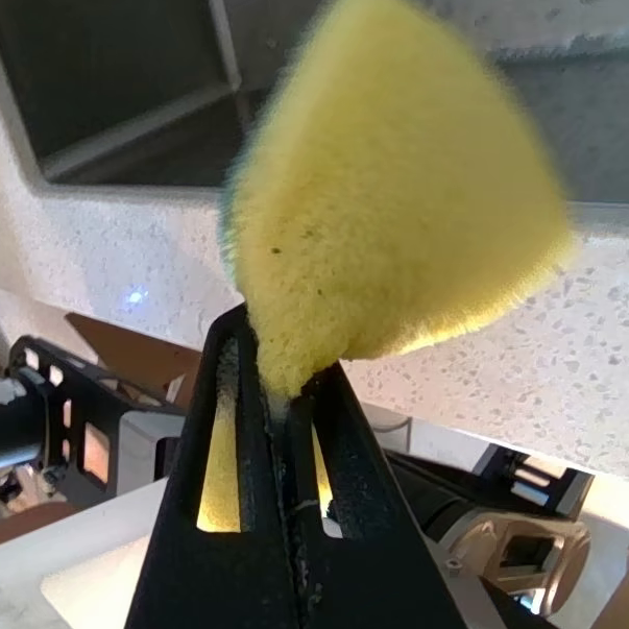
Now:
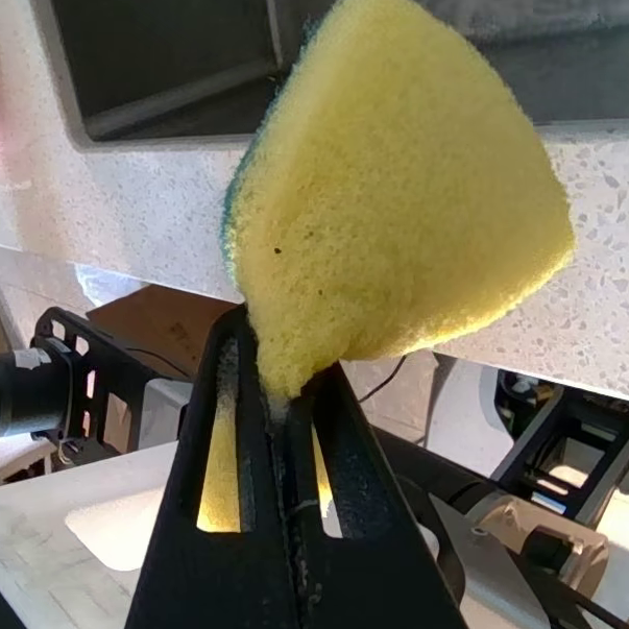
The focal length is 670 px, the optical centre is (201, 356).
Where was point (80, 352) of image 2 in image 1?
[55, 382]
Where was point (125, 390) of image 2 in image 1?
[102, 421]
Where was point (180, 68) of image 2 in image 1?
[134, 98]
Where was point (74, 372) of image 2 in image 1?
[50, 403]
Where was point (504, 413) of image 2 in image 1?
hidden
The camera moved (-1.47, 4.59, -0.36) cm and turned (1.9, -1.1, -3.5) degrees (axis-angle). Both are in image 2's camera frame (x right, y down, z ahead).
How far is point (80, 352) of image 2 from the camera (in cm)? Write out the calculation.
Same point in image 1: (55, 382)
Lens distortion: small
Without the rotation = (55, 382) rotated by (-1.9, 1.1, 3.5) degrees = (66, 396)
Parallax in y = 396 - 352 = 44 px
Pixels from centre = 396 - 356 = 40 px
Depth = (focal length * move down - pixels from centre * move ahead) / parallax = (670 * 4.59 - 40 * (-0.36)) / 44 = (3075.3 - (-14.4)) / 44 = 3089.7 / 44 = 70.2 cm
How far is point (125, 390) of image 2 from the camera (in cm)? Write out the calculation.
Same point in image 1: (102, 421)
Lens distortion: small
Without the rotation = (102, 421) rotated by (-1.9, 1.1, 3.5) degrees = (110, 437)
Parallax in y = 437 - 390 = 47 px
Pixels from centre = 437 - 356 = 81 px
Depth = (focal length * move down - pixels from centre * move ahead) / parallax = (670 * 4.59 - 81 * (-0.36)) / 47 = (3075.3 - (-29.16)) / 47 = 3104.46 / 47 = 66.1 cm
